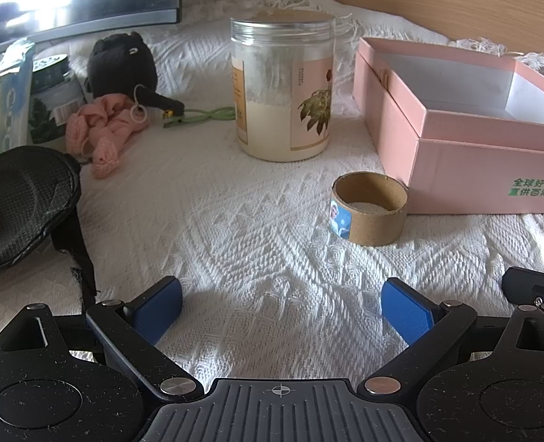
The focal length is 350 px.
For the spot at (299, 80) and the spot at (436, 140), how much farther from the camera is the first?
A: 25 mm
B: 14 mm
C: 47 mm
D: 87 mm

C

Can you tell if the spot at (156, 61) is closer to the camera than the spot at (507, 180)?
A: No
B: Yes

A

What's the depth of the spot at (243, 54) in this frame?
A: 110 mm
B: 239 mm

B

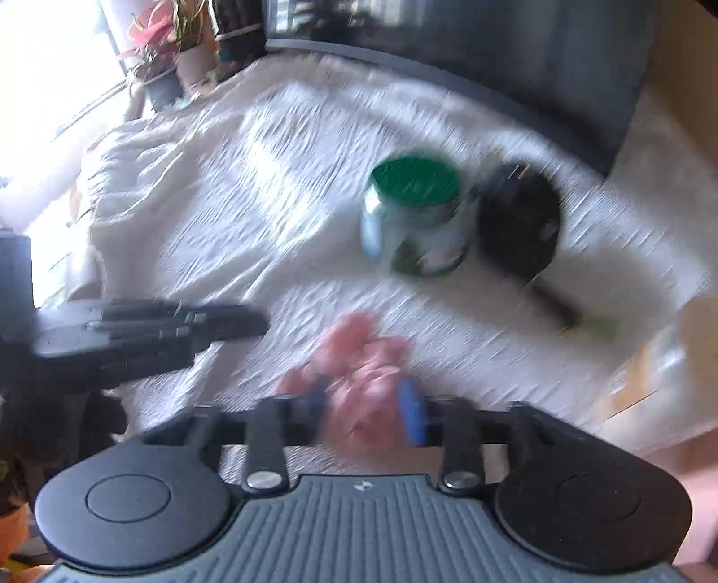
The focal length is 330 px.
For the spot at (140, 221) and the spot at (203, 365), how much farther from the camera is the first?
A: 107 mm
B: 220 mm

A

What's the depth of the spot at (184, 272) in this frame?
A: 1040 mm
B: 684 mm
C: 296 mm
D: 450 mm

C

